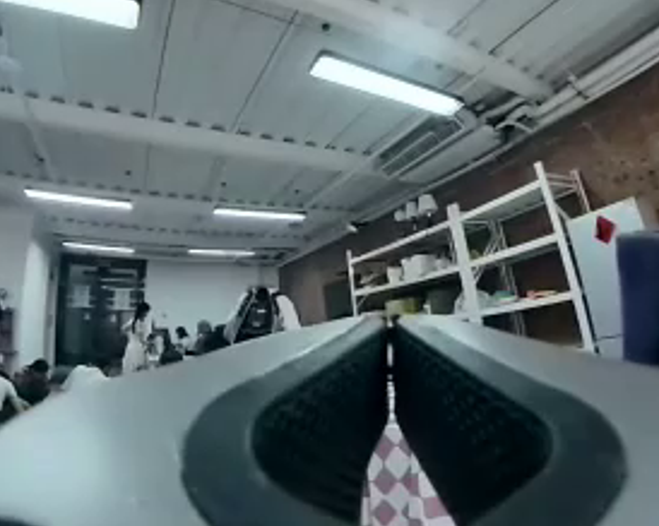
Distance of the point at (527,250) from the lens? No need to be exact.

106 inches.

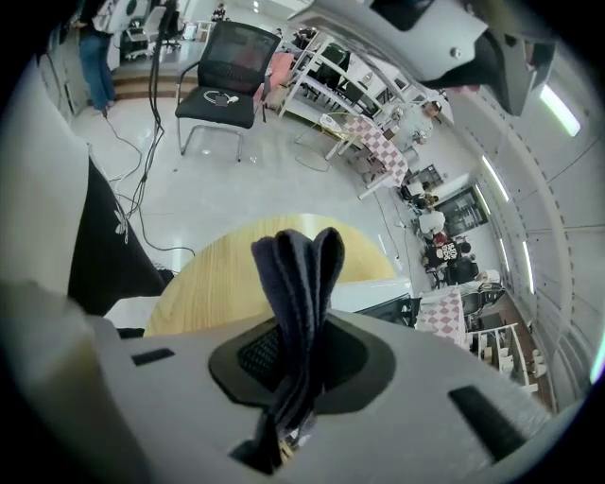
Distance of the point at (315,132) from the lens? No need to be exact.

79 inches.

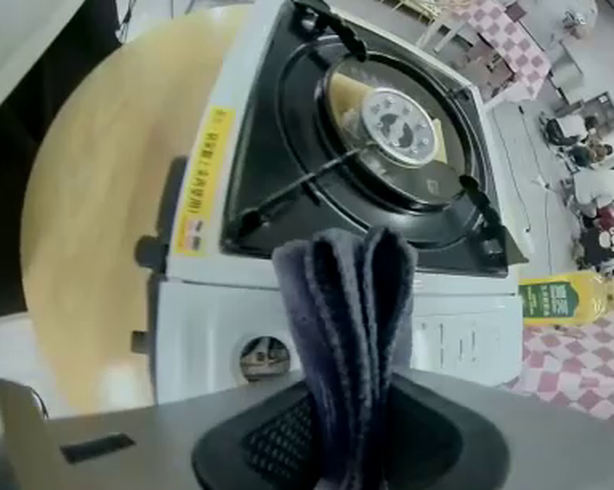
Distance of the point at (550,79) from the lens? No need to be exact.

122 inches.

